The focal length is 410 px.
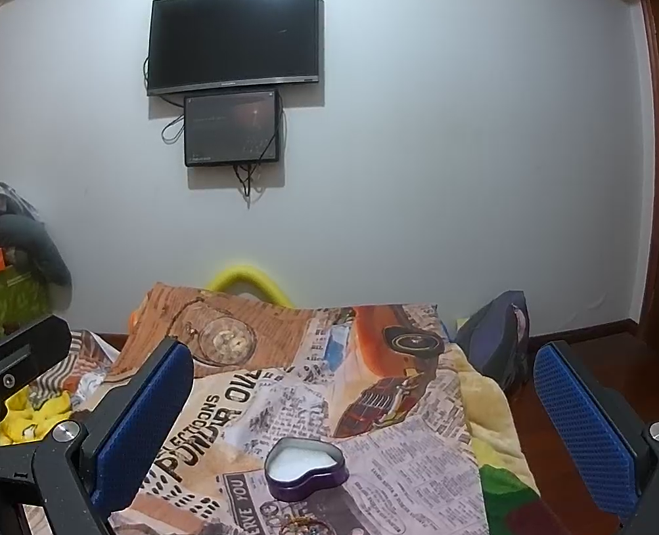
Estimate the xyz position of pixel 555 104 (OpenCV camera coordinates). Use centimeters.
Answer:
(103.6, -73.7, 154.9)

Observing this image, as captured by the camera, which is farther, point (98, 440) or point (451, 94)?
point (451, 94)

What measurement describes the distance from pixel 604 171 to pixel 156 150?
2100 millimetres

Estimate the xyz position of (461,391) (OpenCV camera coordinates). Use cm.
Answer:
(23.9, 23.4, 70.0)

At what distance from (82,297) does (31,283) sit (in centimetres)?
27.5

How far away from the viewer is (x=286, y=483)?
422 millimetres

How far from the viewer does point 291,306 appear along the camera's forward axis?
5.651 feet

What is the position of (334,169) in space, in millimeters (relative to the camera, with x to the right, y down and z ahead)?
(16, -396, 1605)

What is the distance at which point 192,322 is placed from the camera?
2.891ft

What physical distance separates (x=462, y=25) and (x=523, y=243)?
103.0cm

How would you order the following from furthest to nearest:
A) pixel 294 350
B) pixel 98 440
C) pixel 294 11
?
pixel 294 11, pixel 294 350, pixel 98 440

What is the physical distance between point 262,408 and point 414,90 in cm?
140.6

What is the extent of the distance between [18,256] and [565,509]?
2.255 m

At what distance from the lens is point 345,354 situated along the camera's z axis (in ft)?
3.011

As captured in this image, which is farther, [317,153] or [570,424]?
[317,153]

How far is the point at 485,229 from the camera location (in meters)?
1.684

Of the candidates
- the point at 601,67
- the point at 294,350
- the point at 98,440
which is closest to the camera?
the point at 98,440

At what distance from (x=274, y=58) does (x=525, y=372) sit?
1644 mm

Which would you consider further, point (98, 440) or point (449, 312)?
point (449, 312)

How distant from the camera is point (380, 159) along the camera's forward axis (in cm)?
159.8

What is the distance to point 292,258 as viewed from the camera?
1691 mm

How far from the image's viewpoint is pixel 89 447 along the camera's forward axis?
6.8cm

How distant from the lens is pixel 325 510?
0.402 meters
